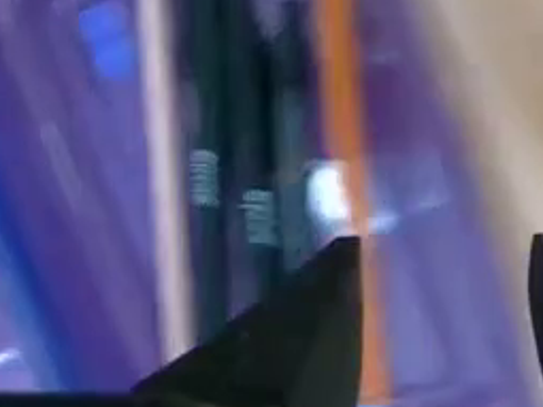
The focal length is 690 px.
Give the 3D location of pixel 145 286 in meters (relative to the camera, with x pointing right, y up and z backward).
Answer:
(-0.042, -0.028, -0.255)

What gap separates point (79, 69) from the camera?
243 millimetres

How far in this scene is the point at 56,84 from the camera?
0.245 m

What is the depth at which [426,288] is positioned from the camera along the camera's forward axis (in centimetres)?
23.0

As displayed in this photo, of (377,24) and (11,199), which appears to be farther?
(11,199)

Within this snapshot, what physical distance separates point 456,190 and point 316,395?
0.527ft

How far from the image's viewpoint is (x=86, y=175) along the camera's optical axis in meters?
0.251

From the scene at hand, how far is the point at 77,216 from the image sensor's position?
25.2 cm

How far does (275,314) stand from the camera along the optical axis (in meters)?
0.079

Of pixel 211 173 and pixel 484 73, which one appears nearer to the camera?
pixel 484 73

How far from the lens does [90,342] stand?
0.824ft

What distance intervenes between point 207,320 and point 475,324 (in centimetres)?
9.2

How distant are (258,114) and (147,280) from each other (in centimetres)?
7.4

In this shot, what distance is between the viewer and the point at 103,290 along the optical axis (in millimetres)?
256

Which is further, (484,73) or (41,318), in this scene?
(41,318)

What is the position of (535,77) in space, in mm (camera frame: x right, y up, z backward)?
(84, 40, -206)

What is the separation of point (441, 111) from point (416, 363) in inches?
3.44

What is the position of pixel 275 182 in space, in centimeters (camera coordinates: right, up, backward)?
(0.2, 0.7, -22.7)

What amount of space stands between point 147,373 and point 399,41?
147 mm

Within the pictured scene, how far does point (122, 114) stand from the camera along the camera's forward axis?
243mm

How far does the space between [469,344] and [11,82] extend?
0.577 feet
